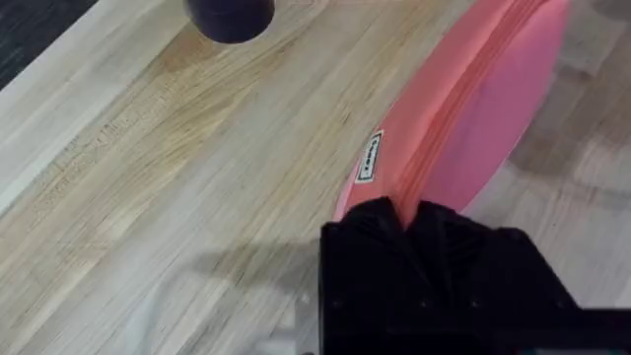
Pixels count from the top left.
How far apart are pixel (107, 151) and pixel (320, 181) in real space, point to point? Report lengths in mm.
Roughly 178mm

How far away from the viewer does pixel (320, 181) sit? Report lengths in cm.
Roughly 29cm

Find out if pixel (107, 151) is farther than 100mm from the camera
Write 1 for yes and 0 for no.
1

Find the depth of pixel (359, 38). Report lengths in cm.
Roughly 32cm

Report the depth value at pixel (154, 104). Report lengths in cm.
Roughly 31cm

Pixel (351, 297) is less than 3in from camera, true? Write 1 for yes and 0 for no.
0

